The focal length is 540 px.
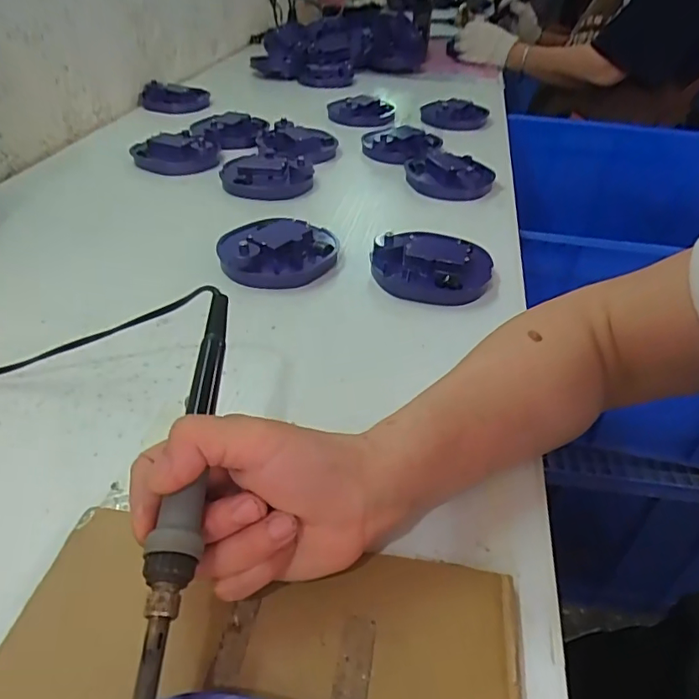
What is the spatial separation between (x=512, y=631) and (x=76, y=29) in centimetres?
95.1

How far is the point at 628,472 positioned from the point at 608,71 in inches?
32.84

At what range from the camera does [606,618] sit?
3.236 feet

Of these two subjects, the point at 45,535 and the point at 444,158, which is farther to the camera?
the point at 444,158

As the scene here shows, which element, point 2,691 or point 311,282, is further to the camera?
point 311,282

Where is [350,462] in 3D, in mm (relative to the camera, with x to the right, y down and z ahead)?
(0, 51, 247)

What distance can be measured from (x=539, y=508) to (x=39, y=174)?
0.602 metres

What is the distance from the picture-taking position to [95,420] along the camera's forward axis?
0.353 meters

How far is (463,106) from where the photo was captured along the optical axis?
36.78 inches

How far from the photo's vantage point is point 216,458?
0.742 ft

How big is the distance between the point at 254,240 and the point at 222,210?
0.169 m

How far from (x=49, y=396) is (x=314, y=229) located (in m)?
0.276

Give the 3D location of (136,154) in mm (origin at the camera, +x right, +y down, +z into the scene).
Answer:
(-266, -243, 683)

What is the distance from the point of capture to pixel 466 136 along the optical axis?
2.744 feet

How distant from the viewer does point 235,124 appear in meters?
0.770

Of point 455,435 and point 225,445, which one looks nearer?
point 225,445

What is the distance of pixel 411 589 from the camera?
26.8cm

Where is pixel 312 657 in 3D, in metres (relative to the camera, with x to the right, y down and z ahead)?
(-0.016, 0.137, 0.240)

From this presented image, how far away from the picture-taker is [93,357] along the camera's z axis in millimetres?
399

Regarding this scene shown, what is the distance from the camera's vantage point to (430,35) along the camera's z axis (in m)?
1.392

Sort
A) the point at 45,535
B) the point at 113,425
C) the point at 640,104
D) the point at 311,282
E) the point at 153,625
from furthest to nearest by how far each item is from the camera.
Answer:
the point at 640,104 → the point at 311,282 → the point at 113,425 → the point at 45,535 → the point at 153,625

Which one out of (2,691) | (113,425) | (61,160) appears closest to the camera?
(2,691)
